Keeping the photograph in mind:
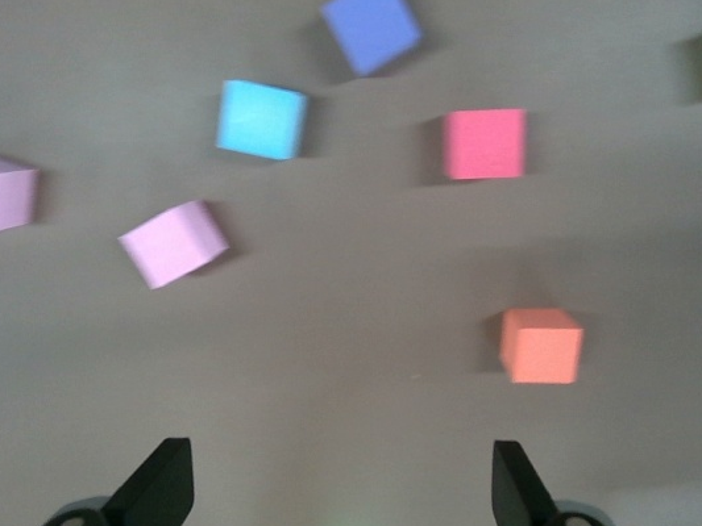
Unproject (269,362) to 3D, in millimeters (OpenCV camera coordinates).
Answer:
(-94, 115, 590)

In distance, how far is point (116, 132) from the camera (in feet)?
1.755

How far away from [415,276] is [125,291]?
323 mm

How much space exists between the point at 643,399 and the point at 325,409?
0.372 m

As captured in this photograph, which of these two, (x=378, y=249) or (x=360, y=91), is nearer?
(x=360, y=91)

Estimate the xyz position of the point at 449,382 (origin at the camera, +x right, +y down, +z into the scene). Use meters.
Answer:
(0.114, 0.138, 0.583)

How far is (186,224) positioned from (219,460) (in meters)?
0.308

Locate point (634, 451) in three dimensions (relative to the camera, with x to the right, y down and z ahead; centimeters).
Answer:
(34.2, 22.8, 59.1)

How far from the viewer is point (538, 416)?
0.587 metres

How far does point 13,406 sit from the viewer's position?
626mm

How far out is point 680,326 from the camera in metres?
0.549

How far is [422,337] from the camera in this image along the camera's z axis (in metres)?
0.570

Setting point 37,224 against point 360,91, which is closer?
point 360,91

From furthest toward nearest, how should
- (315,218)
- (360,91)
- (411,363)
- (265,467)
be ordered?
1. (265,467)
2. (411,363)
3. (315,218)
4. (360,91)

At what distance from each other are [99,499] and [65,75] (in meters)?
0.463

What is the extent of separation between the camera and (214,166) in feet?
1.763

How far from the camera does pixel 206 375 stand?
598 mm

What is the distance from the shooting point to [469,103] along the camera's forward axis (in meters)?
0.505

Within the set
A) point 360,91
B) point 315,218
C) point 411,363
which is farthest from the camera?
point 411,363

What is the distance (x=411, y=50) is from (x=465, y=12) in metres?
0.061

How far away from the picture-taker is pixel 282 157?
47.4 centimetres

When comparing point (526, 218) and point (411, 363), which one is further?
point (411, 363)

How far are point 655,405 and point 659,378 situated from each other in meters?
0.036
